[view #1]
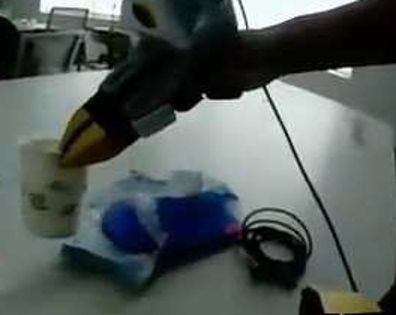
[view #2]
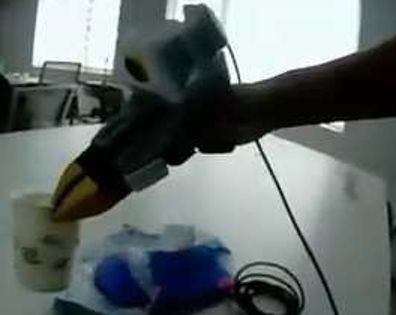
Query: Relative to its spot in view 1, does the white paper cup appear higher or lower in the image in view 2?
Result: lower
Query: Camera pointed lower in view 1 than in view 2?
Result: yes
